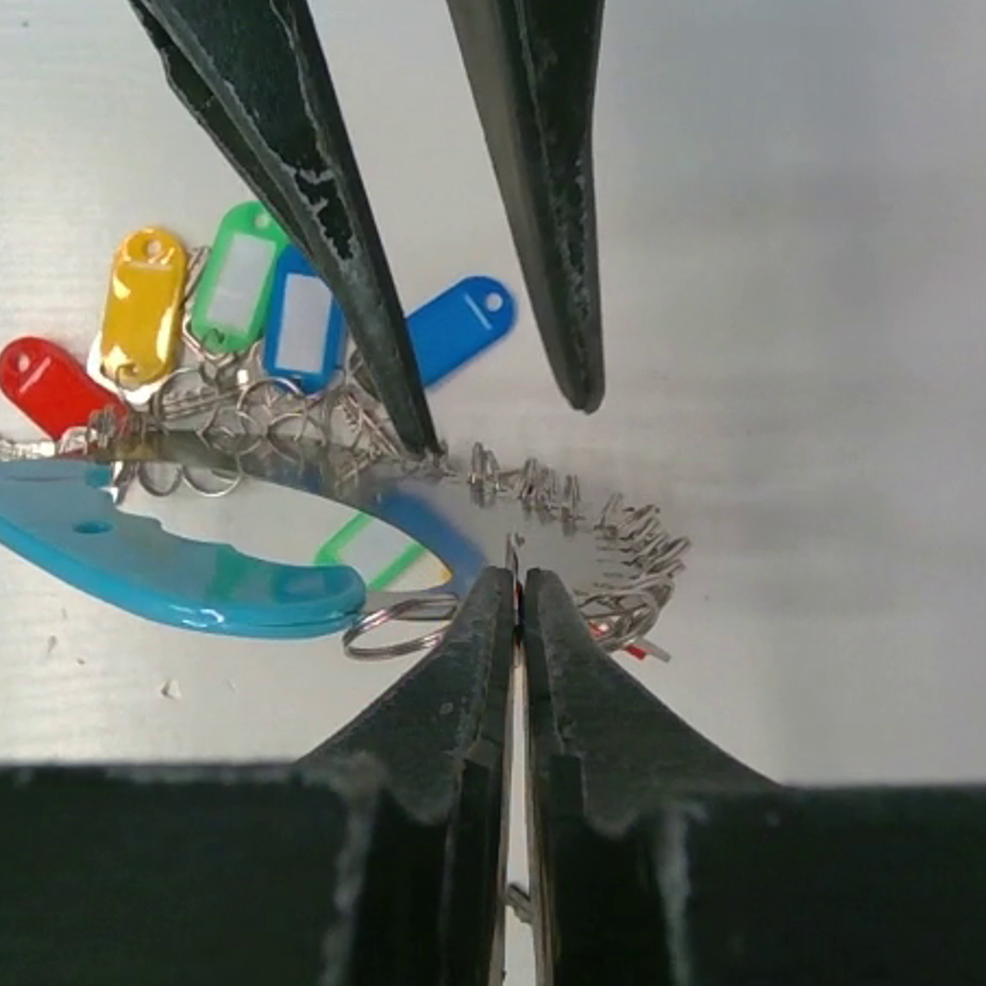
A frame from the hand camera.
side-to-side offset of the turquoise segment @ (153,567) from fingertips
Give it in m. Left: 0.064 meters
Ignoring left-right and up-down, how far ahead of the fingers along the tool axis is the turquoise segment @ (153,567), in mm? 11 millimeters
